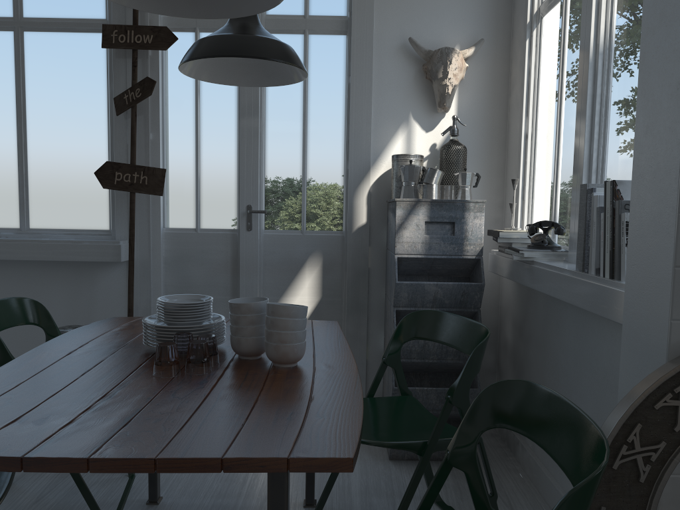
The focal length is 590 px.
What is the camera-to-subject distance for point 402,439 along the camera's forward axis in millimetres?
2255

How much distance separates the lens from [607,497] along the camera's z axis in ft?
5.14

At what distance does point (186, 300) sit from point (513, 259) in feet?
5.77

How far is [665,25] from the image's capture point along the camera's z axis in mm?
1689

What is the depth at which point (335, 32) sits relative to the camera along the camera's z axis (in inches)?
153

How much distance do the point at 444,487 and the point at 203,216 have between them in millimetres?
2301

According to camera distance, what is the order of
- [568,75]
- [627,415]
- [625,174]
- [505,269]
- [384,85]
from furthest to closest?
[384,85], [505,269], [568,75], [625,174], [627,415]

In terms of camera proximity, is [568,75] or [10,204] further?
[10,204]

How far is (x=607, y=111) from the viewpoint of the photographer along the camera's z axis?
2.57 meters

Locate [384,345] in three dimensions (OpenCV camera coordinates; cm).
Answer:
(30, 53, 389)

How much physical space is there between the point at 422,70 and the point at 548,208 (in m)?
1.29

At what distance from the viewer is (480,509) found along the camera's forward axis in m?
1.72

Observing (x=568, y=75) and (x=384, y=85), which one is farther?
(x=384, y=85)

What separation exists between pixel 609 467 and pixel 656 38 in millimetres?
1235

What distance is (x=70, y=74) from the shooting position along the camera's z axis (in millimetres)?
3924

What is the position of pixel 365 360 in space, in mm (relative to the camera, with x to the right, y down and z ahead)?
(175, 646, 4023)

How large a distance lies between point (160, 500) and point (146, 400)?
1.56 m

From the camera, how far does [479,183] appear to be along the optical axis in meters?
3.93

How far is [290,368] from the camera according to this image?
1.97 meters

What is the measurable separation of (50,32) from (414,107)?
2460mm

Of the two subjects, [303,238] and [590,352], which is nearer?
[590,352]

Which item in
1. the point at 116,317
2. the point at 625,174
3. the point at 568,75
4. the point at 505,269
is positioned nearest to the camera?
the point at 625,174

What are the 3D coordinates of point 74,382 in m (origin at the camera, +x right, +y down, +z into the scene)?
(-0.80, 0.35, 1.77)
